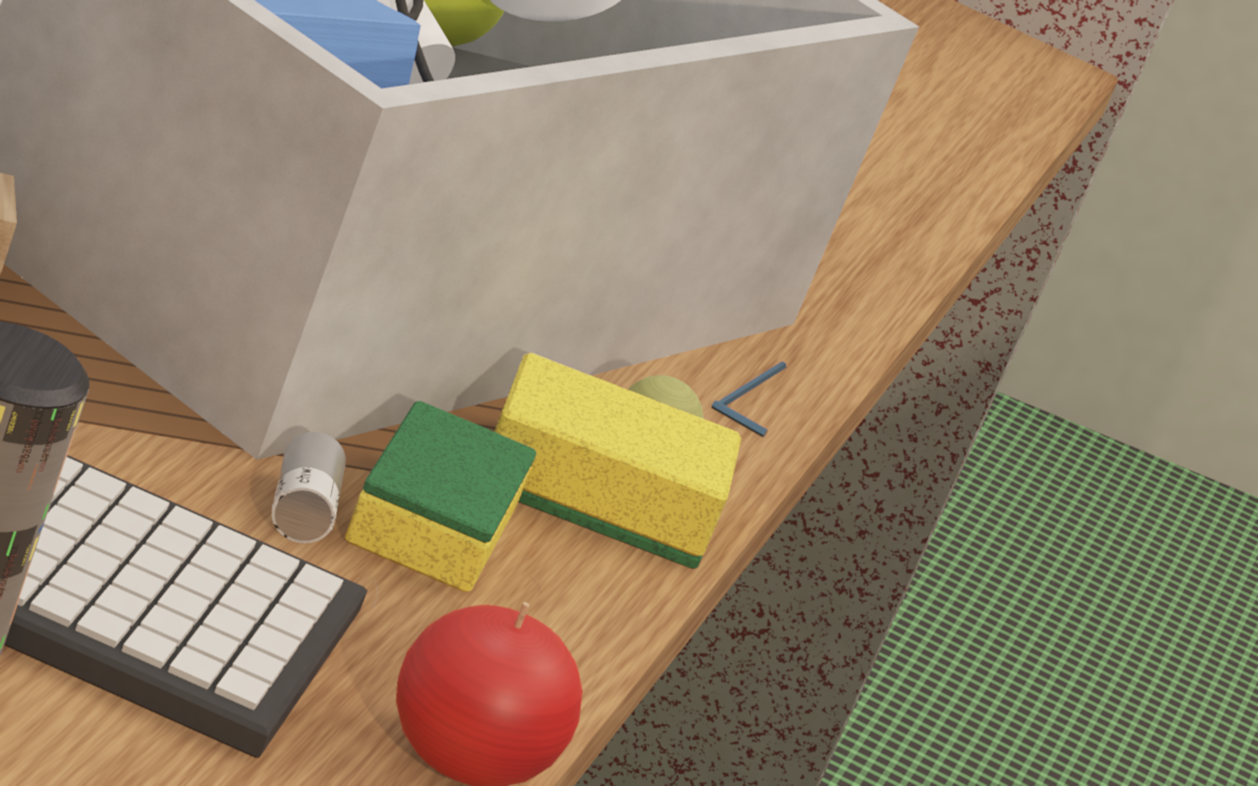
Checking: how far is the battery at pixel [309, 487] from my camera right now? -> 1.56 m
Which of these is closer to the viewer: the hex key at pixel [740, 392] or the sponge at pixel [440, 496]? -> the sponge
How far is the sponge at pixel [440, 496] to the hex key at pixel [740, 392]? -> 0.29 m
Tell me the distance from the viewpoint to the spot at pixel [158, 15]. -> 1.61 m
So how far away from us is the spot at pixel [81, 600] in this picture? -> 1.44 m
